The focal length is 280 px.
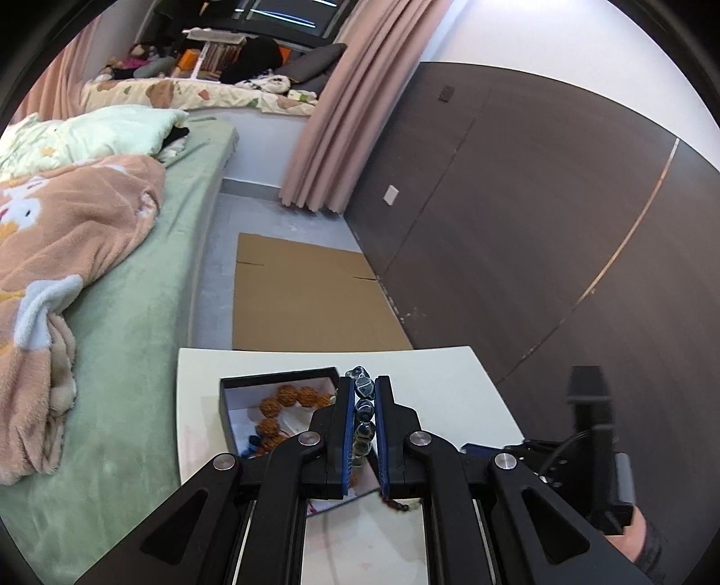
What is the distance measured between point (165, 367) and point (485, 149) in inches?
43.10

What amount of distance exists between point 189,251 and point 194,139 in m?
0.668

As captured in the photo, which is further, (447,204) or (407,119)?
(407,119)

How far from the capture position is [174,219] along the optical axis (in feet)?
1.252

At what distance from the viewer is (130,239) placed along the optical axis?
287 mm

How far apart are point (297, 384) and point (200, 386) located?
98mm

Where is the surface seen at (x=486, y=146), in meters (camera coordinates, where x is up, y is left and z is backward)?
(0.614, -0.459, -0.806)

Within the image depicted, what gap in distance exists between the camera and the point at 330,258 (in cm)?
134.9

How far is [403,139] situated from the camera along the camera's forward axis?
1236 mm

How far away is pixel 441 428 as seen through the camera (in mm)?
313

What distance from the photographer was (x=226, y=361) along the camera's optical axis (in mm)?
258

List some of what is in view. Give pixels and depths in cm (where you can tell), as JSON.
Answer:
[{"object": "open black jewelry box", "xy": [279, 376], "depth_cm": 21.7}, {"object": "grey-blue beaded bracelet", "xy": [363, 412]}]

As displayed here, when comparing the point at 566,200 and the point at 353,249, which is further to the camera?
the point at 353,249

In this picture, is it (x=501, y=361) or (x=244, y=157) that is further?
(x=244, y=157)

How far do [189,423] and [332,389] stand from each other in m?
0.137

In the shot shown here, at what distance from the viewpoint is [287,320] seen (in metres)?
0.944

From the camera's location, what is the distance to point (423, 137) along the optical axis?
1.104 meters

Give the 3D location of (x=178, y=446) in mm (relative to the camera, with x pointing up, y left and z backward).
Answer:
(-112, 154, -175)
